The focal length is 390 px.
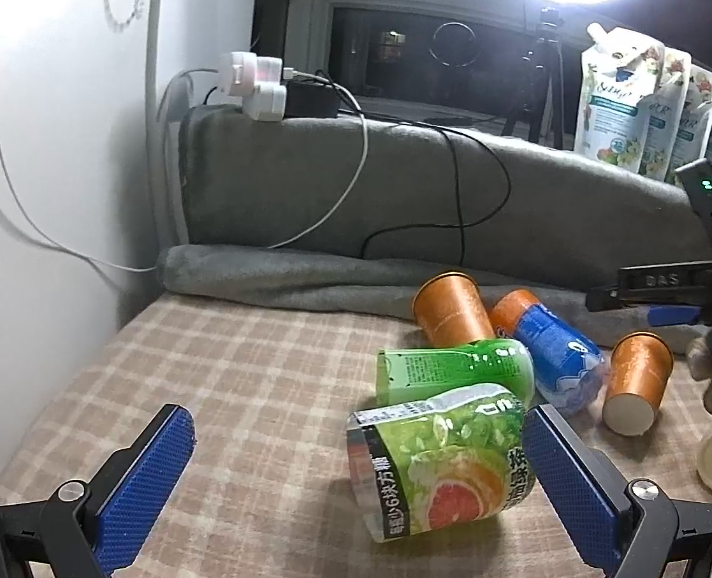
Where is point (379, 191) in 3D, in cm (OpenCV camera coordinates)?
(2.5, -10.4, 40.8)

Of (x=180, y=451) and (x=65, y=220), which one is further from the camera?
(x=65, y=220)

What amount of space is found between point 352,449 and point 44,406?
12.36 inches

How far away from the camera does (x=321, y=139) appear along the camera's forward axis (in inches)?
15.44

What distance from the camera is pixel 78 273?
335 mm

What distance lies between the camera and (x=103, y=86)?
1.012ft

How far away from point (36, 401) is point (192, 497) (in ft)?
0.711

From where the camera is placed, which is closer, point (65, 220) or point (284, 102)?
point (65, 220)

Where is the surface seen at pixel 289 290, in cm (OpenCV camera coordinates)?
(-7.1, 0.1, 41.3)

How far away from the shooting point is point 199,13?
0.425 metres

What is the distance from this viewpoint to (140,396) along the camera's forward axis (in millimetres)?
282

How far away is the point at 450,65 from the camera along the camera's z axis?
100.5cm

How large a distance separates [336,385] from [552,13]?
527 mm

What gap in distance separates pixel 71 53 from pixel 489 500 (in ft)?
1.582

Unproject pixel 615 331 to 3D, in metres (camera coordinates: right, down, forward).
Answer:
(0.304, 0.048, 0.386)

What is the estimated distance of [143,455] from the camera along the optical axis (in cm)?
7.8

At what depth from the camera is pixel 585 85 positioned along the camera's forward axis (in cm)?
44.9

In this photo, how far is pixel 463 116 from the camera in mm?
1061

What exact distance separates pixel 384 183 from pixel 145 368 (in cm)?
29.9

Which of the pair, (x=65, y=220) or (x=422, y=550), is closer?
(x=422, y=550)

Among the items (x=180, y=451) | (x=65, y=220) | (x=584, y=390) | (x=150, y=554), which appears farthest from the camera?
(x=65, y=220)

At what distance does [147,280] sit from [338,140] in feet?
1.002

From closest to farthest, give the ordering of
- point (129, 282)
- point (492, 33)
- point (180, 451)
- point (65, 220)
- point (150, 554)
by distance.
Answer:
point (180, 451) → point (150, 554) → point (65, 220) → point (129, 282) → point (492, 33)
